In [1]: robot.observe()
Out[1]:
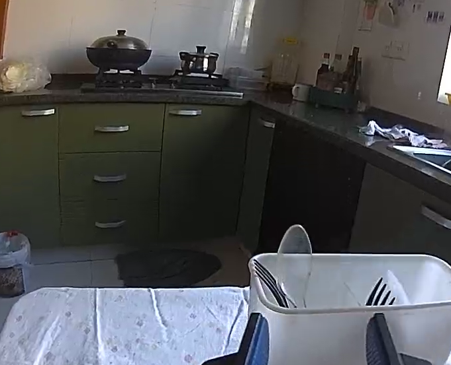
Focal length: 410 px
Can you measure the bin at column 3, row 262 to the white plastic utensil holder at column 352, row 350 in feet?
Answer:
5.3 ft
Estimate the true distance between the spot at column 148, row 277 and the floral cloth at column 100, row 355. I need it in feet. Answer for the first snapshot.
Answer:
4.8 ft
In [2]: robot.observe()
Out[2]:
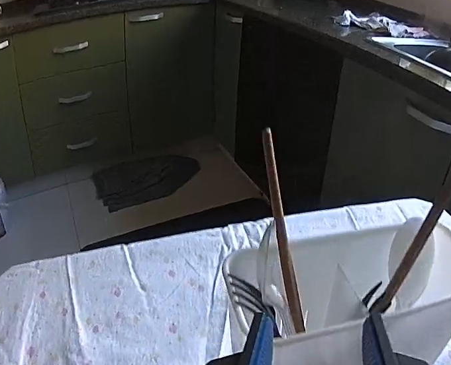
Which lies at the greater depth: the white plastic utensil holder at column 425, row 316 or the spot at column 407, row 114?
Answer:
The spot at column 407, row 114
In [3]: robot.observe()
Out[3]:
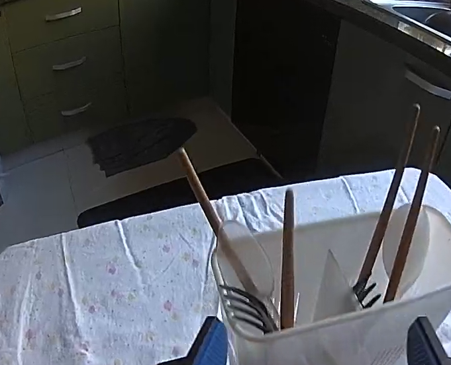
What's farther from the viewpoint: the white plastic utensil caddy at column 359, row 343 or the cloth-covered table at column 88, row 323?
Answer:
The cloth-covered table
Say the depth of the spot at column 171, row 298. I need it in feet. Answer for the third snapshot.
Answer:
1.2 ft
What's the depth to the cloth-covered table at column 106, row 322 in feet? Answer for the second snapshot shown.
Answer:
1.2 ft
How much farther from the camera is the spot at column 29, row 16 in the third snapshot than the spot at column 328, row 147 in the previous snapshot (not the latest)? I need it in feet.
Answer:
0.8 ft
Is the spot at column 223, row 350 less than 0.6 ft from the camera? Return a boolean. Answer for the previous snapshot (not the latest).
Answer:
False
